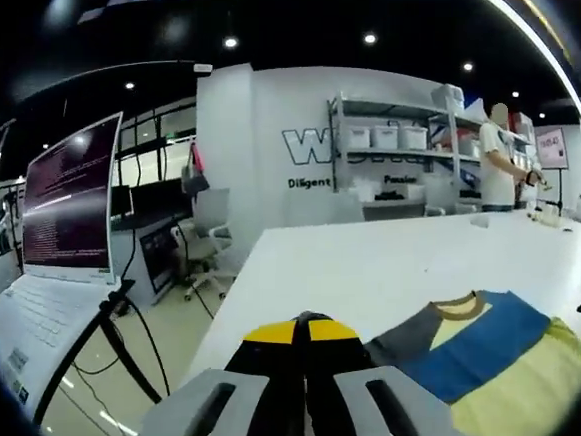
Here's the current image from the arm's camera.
### Depth comparison between the spot at (408, 93) and the table near (371, 265): which is farther?
A: the table near (371, 265) B: the spot at (408, 93)
B

### Not the pixel distance, the real one: how far is the table near (371, 265) from the spot at (425, 258)?
A: 37 cm B: 17 cm C: 8 cm D: 81 cm
B

### Which of the two, the spot at (462, 262) or the spot at (426, 183), is further from the camera?
A: the spot at (426, 183) B: the spot at (462, 262)
A

